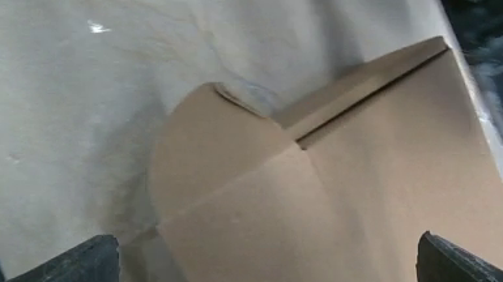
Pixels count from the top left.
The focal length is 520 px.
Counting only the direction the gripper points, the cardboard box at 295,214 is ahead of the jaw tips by 0.011 m.
